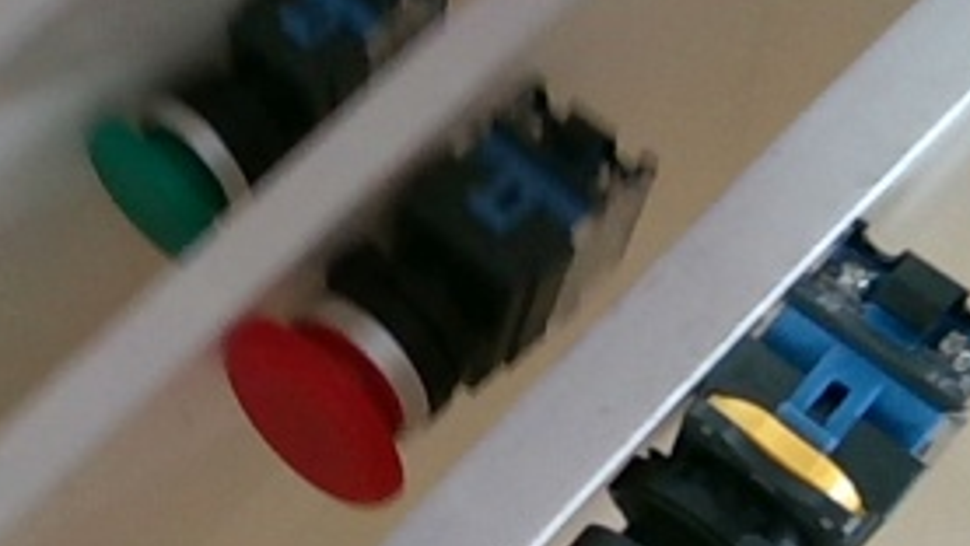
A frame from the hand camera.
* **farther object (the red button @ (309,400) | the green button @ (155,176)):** green button
